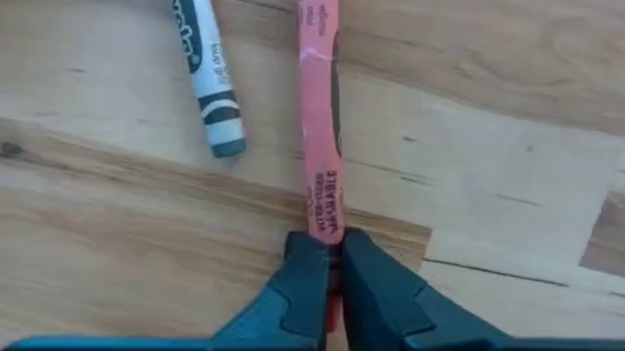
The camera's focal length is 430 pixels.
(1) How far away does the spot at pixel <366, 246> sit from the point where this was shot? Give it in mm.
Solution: 95 millimetres
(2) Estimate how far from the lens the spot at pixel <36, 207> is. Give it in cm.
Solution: 10.4 centimetres
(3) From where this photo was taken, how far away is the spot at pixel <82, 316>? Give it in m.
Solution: 0.110 metres
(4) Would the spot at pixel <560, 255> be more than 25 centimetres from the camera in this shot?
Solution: no
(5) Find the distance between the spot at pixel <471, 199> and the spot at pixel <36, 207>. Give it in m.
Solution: 0.109 metres
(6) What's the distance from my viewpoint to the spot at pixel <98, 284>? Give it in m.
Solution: 0.108 metres
